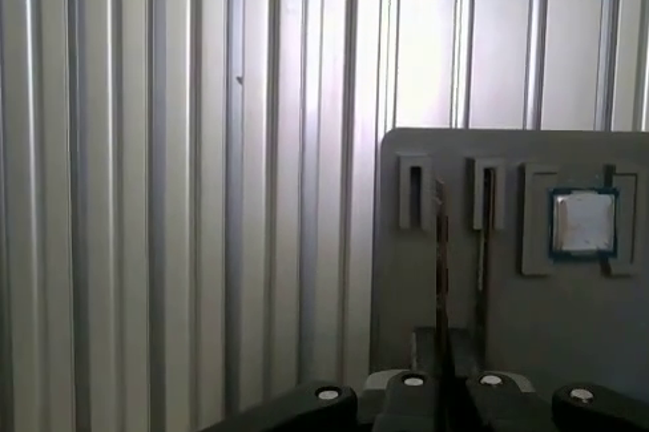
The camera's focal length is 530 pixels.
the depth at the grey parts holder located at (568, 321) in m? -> About 0.282 meters.
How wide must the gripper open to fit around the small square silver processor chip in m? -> About 0.033 meters.
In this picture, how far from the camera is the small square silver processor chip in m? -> About 0.266 meters.
